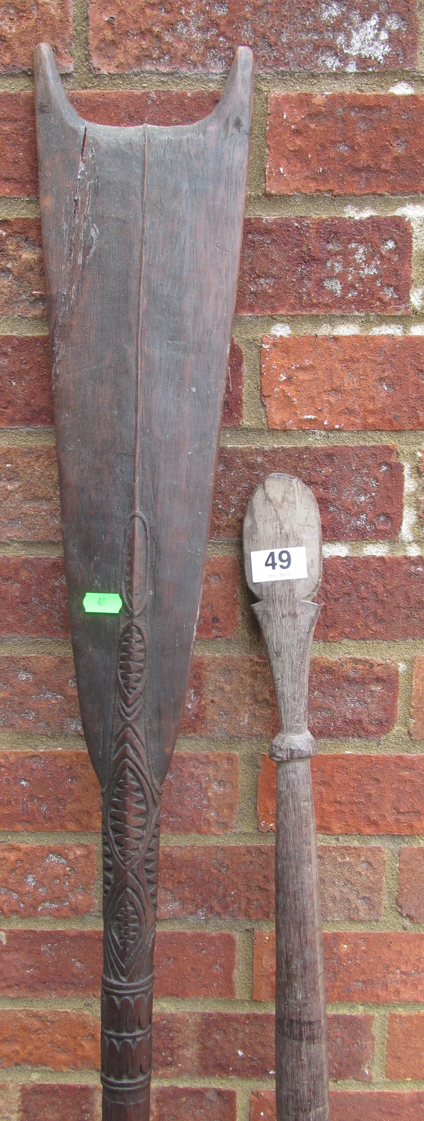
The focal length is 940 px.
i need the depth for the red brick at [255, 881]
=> 76.7 cm
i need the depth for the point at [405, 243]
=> 72.6 cm
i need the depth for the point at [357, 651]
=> 75.7 cm
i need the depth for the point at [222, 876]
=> 76.9 cm
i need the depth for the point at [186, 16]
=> 70.7 cm
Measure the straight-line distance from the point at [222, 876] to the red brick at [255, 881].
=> 2.7 cm
